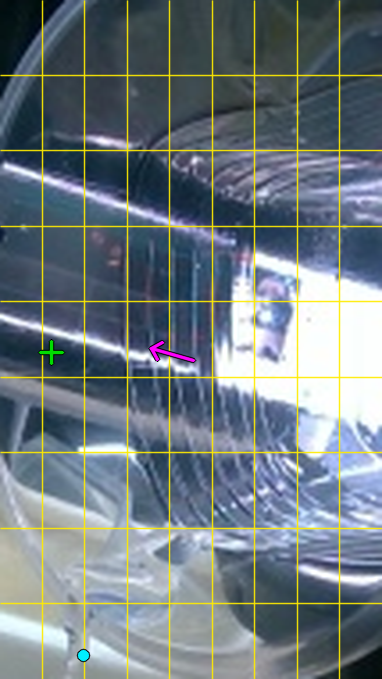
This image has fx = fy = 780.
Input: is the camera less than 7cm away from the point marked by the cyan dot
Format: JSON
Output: {"value": false}
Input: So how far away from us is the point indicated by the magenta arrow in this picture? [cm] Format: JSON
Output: {"value_cm": 15.9}
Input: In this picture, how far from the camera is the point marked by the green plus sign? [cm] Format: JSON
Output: {"value_cm": 14.6}
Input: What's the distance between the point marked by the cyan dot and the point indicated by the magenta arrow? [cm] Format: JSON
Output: {"value_cm": 6.1}
